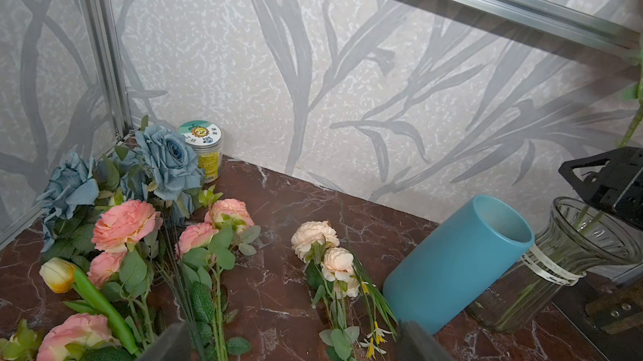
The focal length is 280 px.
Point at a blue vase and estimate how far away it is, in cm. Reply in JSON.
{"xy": [465, 255], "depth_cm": 32.3}
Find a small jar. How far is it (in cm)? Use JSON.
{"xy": [201, 132], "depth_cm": 50.9}
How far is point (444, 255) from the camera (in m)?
0.345
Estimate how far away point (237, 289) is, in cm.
41.4
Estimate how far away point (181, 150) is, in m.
0.393
